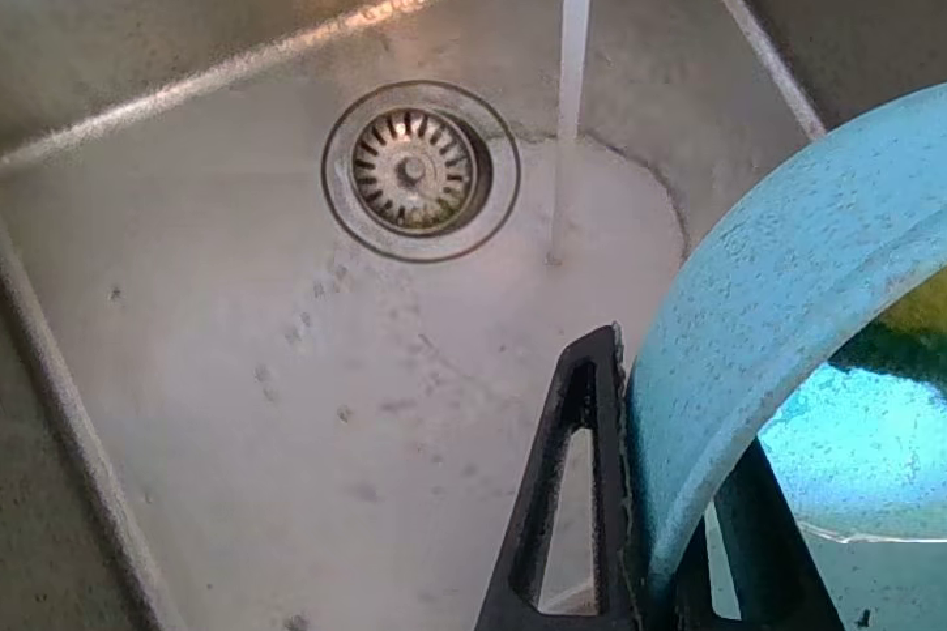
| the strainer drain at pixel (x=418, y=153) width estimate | 0.12 metres |
